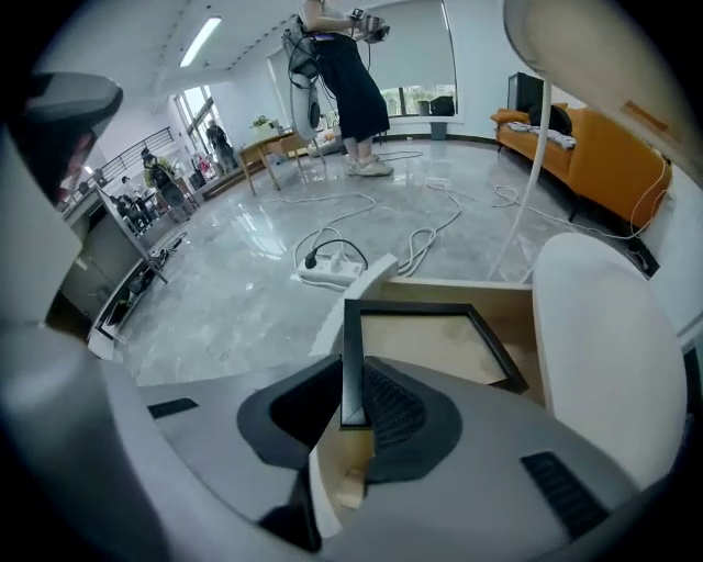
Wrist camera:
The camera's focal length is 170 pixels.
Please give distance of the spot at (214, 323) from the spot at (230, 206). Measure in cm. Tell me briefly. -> About 160.8 centimeters apart.
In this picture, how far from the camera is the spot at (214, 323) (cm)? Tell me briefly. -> Depth: 43.3 centimeters.
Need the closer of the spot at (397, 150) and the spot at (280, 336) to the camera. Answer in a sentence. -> The closer one is the spot at (280, 336).
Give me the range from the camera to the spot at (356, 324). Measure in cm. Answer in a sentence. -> I'd say 13.0 centimeters.
